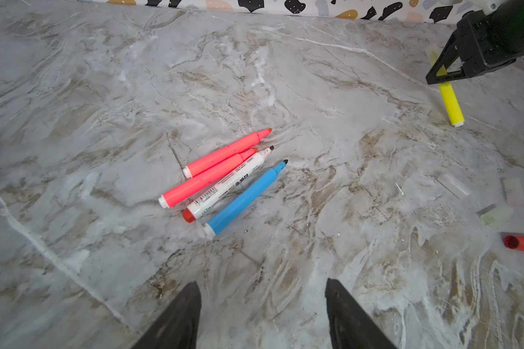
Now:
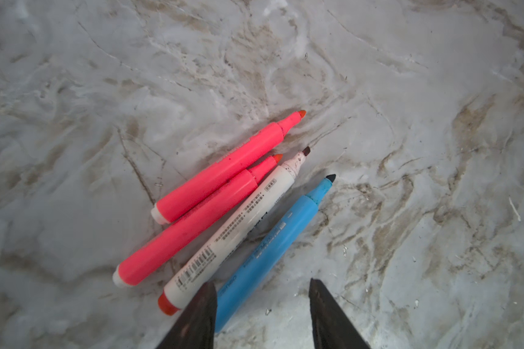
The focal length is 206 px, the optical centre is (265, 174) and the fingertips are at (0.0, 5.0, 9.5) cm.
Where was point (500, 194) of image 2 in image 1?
[389, 179]
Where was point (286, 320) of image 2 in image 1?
[256, 237]
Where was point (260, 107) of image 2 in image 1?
[247, 127]
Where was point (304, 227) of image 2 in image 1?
[268, 185]
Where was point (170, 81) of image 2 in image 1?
[197, 112]
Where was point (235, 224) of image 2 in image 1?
[229, 177]
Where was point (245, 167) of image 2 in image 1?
[237, 152]
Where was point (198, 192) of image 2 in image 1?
[210, 162]
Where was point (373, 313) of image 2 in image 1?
[311, 238]
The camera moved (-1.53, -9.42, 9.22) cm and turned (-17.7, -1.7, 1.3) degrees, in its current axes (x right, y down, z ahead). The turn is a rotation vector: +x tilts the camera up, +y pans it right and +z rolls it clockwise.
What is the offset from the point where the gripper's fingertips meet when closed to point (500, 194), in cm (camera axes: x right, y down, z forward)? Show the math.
Same point in image 1: (389, 179)
Lens distortion: small
Corrected for the turn = (389, 179) rotated by (17.7, 1.7, -1.3) degrees = (403, 110)
Shift in x = 403 − 500 = -97 px
Pixels from centre = 403 − 265 = 138 px
Depth = (focal length × move right − pixels from centre × move ahead) / shift = (206 × (-1.53) − 138 × 9.22) / (-97) = (-315.18 − 1272.36) / (-97) = -1587.54 / (-97) = 16.4 cm
Right of the camera ≈ 18.8 cm
Down from the camera ≈ 1.4 cm
Offset = (right, down, depth) − fingertips = (18.8, 1.4, 16.4) − (0.0, 5.0, 9.5) = (18.8, -3.6, 6.9) cm
Between the fingers? no
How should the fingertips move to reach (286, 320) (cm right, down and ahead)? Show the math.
Same point in image 1: (256, 237)
Lens distortion: small
Corrected for the turn = (256, 237) rotated by (17.7, 1.7, -1.3) degrees = (263, 172)
Shift in y = 172 − 320 = -148 px
Pixels from centre = 172 − 174 = -2 px
Depth = (focal length × move down − pixels from centre × move ahead) / shift = (206 × (-9.42) − (-2) × 9.22) / (-148) = (-1940.52 − (-18.44)) / (-148) = -1922.08 / (-148) = 13.0 cm
Right of the camera ≈ 1.4 cm
Down from the camera ≈ 8.6 cm
Offset = (right, down, depth) − fingertips = (1.4, 8.6, 13.0) − (0.0, 5.0, 9.5) = (1.4, 3.6, 3.5) cm
Between the fingers? no
